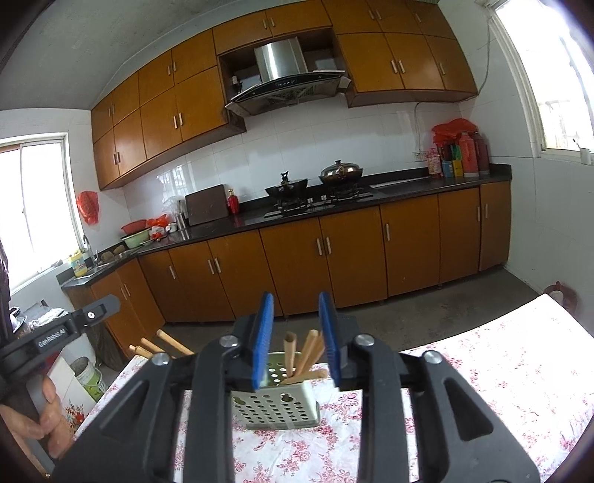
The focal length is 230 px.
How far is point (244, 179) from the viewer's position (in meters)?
1.899

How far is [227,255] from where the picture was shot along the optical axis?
1495 mm

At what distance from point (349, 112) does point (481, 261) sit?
1609 millimetres

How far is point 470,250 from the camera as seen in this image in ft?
4.303

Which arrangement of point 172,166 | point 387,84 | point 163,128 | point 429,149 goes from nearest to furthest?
1. point 387,84
2. point 163,128
3. point 429,149
4. point 172,166

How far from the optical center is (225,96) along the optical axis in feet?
4.484

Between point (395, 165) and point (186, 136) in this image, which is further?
point (395, 165)

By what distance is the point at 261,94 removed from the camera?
1.287 m

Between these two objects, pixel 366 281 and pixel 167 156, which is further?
pixel 167 156

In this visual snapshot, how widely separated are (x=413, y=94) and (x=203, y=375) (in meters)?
1.941

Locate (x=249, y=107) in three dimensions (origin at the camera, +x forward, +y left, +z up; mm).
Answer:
(1487, 354, 1024)

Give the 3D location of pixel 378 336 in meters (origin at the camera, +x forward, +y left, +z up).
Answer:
(1.244, -0.499, -0.571)

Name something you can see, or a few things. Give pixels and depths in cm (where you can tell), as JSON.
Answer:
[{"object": "flowered cloth", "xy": [482, 370]}, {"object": "utensil holder", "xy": [276, 408], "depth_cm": 26.6}]

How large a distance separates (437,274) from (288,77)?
1.683 meters

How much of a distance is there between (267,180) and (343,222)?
849 millimetres

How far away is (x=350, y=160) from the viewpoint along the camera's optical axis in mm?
1767

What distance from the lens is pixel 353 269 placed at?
1447mm

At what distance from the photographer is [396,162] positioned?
5.664 feet
